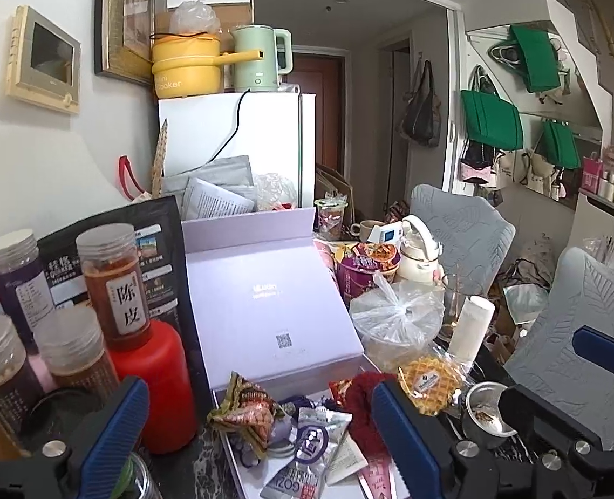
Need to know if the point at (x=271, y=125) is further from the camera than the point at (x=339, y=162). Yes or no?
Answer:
no
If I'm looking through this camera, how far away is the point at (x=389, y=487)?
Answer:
29 cm
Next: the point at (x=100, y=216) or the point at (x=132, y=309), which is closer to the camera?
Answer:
the point at (x=132, y=309)
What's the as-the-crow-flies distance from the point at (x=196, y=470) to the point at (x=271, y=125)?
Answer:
97 cm
